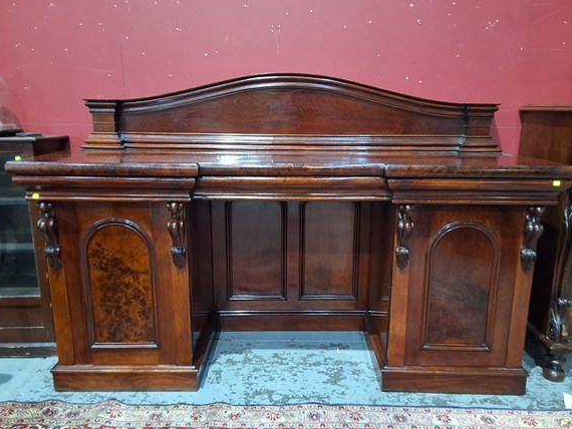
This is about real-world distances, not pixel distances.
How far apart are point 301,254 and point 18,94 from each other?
167 centimetres

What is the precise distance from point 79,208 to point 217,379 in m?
0.94

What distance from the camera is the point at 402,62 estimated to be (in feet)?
7.20

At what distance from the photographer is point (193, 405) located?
1.75 meters

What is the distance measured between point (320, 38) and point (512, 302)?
150 centimetres

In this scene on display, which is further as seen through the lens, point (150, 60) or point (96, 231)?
point (150, 60)

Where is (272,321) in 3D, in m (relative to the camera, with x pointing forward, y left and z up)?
(2.37, 0.07, -0.58)

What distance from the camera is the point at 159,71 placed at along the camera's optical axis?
2.20 m

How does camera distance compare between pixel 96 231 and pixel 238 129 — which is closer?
pixel 96 231

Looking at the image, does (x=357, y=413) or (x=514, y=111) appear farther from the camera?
(x=514, y=111)

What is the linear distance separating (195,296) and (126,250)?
0.39 meters

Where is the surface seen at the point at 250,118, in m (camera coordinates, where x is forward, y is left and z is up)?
(2.09, 0.17, 0.46)

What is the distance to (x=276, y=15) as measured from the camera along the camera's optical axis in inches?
84.7

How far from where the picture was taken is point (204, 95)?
2064mm

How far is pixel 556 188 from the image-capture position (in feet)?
5.24

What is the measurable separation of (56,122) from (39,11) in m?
0.54

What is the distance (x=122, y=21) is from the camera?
216 centimetres

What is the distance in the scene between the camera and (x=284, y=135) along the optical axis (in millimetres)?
2095

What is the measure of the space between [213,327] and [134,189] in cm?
96

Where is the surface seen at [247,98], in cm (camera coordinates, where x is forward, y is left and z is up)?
(207, 18, 55)

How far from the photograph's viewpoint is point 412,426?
1.64m
